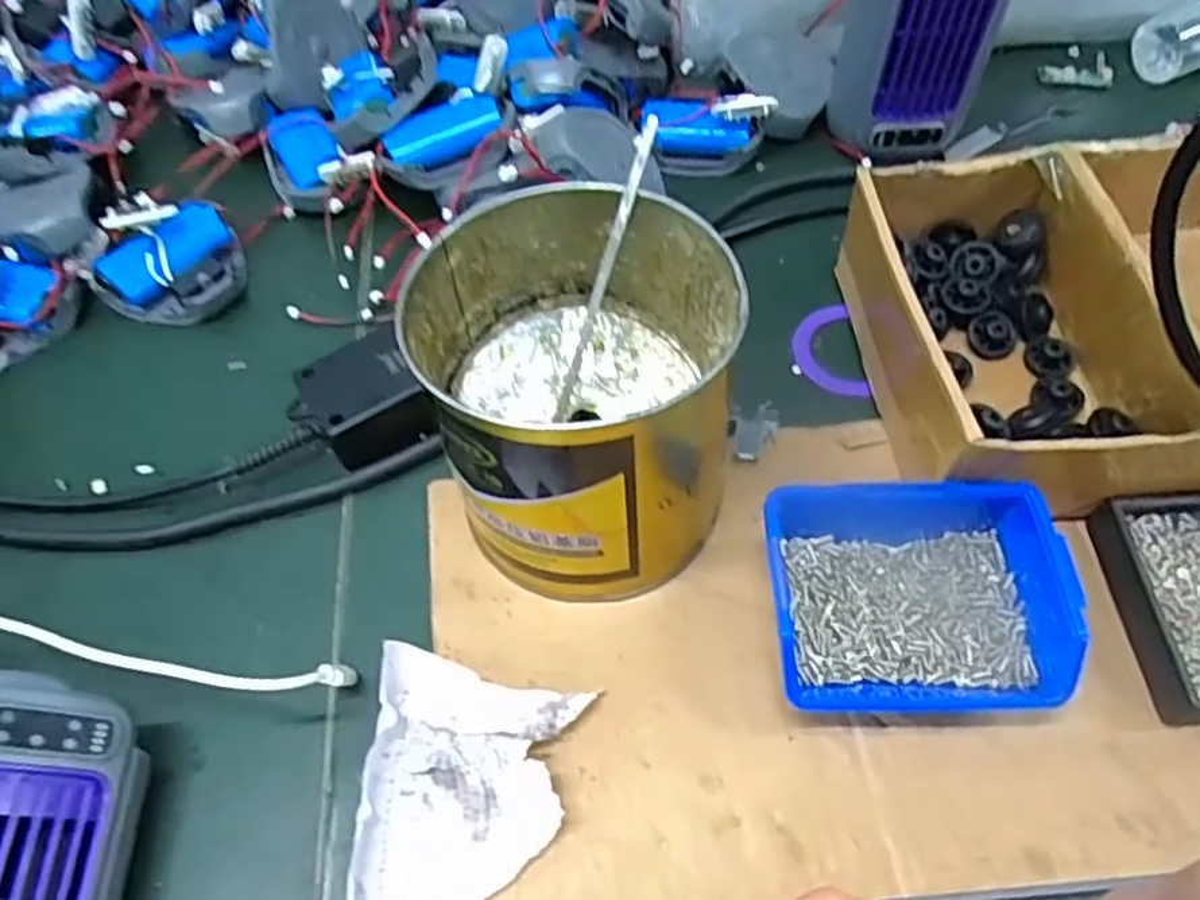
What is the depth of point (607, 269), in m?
0.327
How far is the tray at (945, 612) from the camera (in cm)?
33.3
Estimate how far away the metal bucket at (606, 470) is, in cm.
34.3
